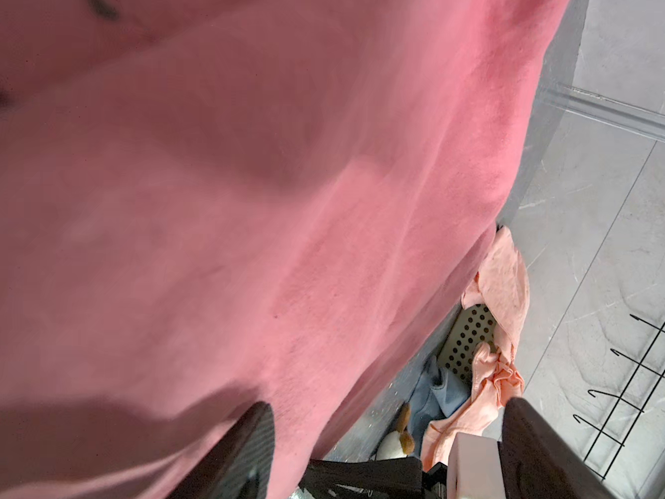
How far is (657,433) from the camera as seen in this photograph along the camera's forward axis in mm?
563

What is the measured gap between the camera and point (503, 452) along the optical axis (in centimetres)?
8.9

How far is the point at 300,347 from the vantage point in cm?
11.4

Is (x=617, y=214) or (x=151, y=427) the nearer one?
(x=151, y=427)

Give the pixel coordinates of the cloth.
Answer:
(222, 206)

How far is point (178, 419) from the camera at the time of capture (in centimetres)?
8.5

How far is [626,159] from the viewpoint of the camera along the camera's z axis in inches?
22.75

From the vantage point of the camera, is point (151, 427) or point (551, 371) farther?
point (551, 371)

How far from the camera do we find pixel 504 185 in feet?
0.49

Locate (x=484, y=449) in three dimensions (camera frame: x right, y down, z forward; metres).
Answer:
(0.075, 0.091, 0.157)

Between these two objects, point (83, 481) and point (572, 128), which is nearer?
point (83, 481)

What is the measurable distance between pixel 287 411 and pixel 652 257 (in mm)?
776

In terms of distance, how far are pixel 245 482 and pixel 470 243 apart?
0.453 feet

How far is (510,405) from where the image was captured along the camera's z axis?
0.280 ft

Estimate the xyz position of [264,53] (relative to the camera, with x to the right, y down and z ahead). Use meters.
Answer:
(-0.010, -0.029, 0.054)

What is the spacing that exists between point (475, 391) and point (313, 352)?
486mm

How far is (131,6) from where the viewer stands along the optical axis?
46 mm
